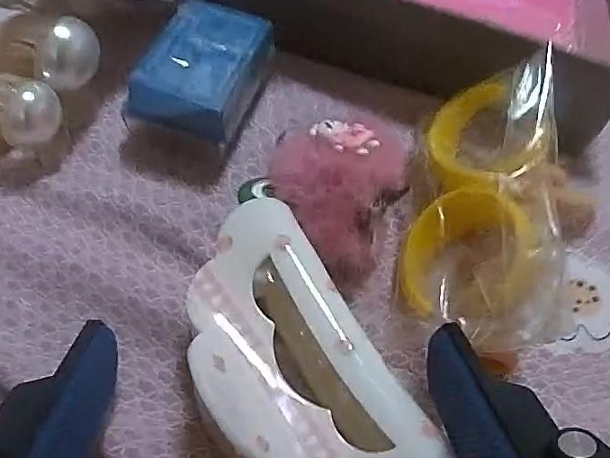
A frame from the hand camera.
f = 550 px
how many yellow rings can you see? two
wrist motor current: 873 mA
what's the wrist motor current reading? the wrist motor current is 873 mA.
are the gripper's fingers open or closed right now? open
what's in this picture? a bunch of small accessories and trinkets lying on a pale pinkish cloth, with a gripper's two fingers reaching in from the bottom.
In three-dimensional space, how far apart are the pink fluffy clip located at (x=341, y=179) and the bag located at (x=476, y=224), in centimeters? Round it. Digits only. 4
How wide do my fingers need to spread to hold the blue box located at (x=201, y=71), in centimeters? Round it. Digits only. 4
Say which is more distant from the camera: the blue box located at (x=201, y=71) or the pink fluffy clip located at (x=341, y=179). blue box
